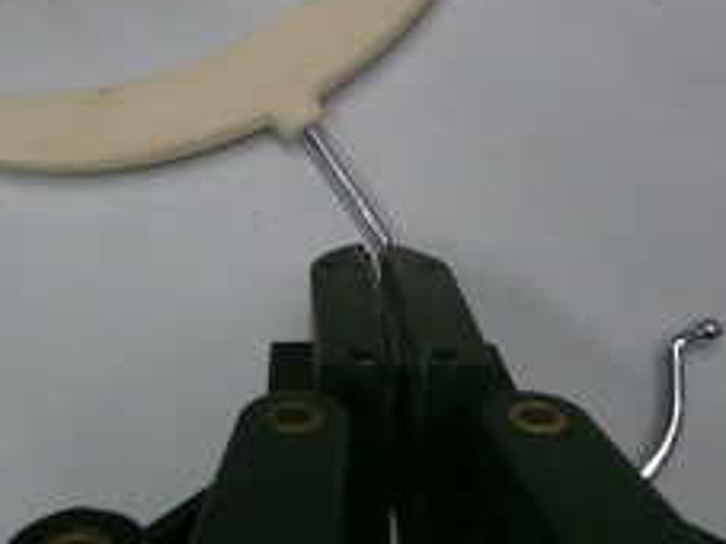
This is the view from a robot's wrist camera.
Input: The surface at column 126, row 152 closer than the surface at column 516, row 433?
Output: No
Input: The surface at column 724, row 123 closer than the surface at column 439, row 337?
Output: No
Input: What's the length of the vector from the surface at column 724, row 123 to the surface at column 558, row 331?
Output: Approximately 4.9 centimetres
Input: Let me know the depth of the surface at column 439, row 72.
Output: Approximately 13.0 centimetres
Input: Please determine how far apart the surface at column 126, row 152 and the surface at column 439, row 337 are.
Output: Approximately 7.5 centimetres
